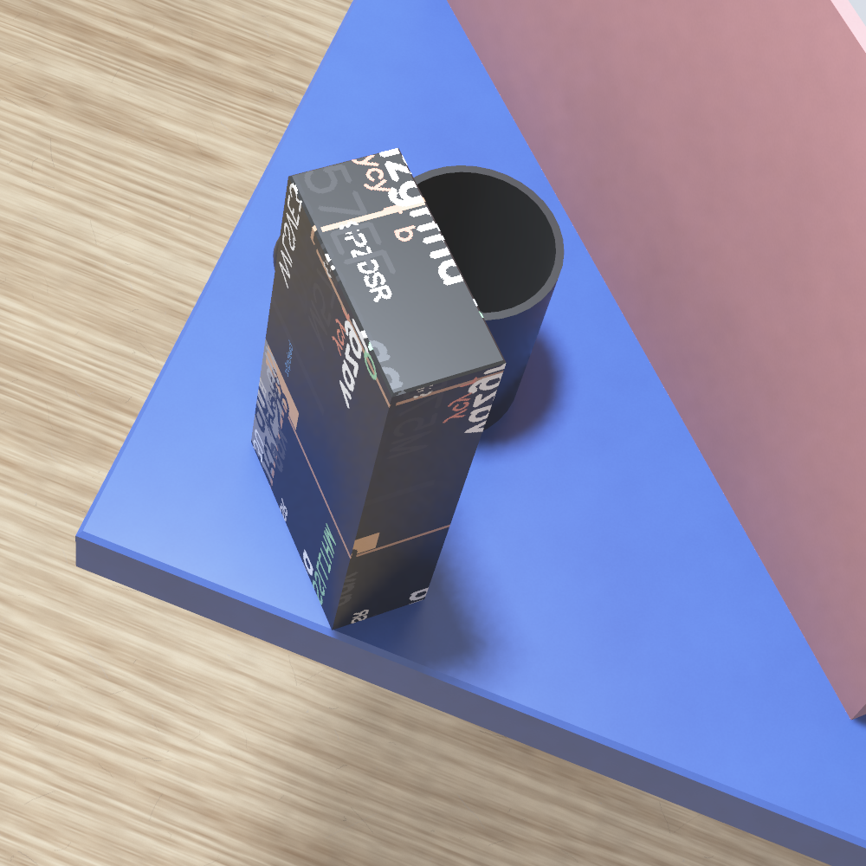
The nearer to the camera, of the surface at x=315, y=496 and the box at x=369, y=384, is the box at x=369, y=384.
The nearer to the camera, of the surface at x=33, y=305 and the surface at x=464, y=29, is the surface at x=464, y=29.
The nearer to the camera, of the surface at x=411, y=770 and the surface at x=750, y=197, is the surface at x=750, y=197.
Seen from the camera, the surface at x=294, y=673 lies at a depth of 172 cm.
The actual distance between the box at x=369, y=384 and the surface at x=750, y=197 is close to 17 cm.
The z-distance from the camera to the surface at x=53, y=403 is 181 cm.
